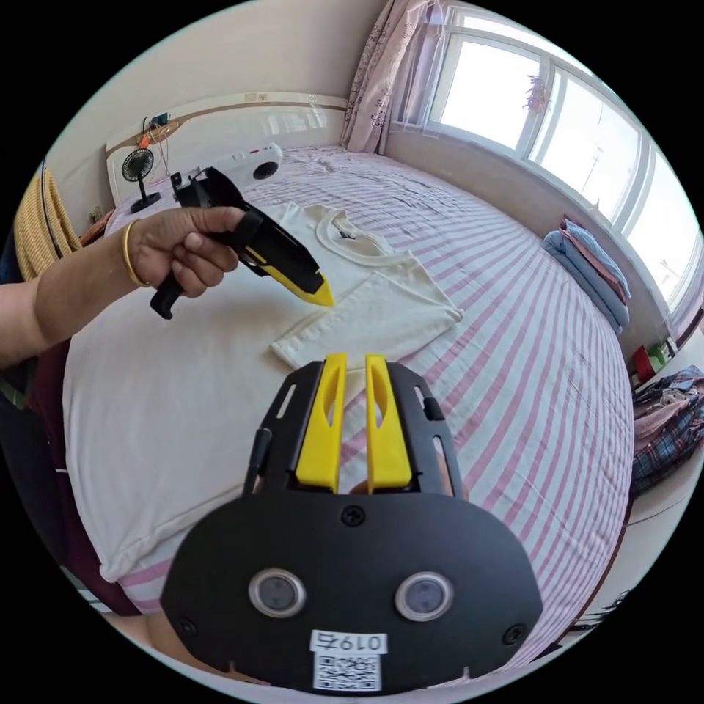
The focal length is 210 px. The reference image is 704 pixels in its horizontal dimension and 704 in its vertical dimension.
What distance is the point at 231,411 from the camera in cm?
20.1

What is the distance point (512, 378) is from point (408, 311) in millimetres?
207

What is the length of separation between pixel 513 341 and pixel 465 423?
0.739 feet

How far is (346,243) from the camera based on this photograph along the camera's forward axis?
1.309ft

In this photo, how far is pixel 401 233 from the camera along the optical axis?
1.566 ft

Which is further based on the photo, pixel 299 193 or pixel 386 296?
pixel 299 193

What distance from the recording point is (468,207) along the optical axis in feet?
2.676

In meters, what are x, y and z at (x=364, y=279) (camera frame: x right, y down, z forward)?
(0.016, -0.137, 0.345)

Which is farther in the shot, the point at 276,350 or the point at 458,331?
the point at 458,331

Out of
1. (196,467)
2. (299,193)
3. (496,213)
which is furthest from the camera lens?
(496,213)

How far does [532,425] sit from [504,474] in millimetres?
101

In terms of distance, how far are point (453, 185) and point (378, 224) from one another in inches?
59.43

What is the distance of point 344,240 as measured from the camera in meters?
0.406

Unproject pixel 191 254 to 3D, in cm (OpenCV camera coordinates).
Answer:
(-15.6, -9.9, 14.5)

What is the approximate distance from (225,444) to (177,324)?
207 mm

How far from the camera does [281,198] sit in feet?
1.886

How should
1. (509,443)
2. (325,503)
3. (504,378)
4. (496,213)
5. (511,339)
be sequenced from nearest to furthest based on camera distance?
(325,503), (509,443), (504,378), (511,339), (496,213)

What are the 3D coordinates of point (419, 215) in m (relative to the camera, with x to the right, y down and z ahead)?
(0.217, -0.476, 0.581)

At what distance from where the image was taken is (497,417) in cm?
23.9

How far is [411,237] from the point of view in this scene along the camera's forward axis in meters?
0.475

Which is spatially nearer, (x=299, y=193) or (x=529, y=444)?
(x=529, y=444)

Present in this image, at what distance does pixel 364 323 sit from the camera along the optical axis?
286 mm

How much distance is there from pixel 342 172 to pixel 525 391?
1.275 metres
